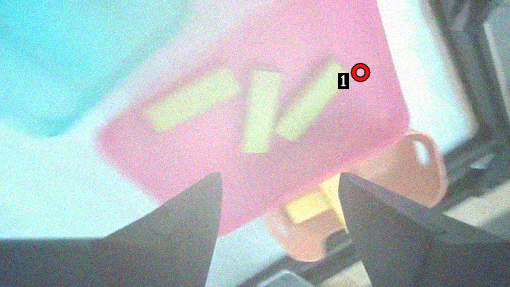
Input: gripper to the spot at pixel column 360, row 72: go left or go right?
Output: right
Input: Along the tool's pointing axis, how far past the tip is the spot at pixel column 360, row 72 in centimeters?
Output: 12.4
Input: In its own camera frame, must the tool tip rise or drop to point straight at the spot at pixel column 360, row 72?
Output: up
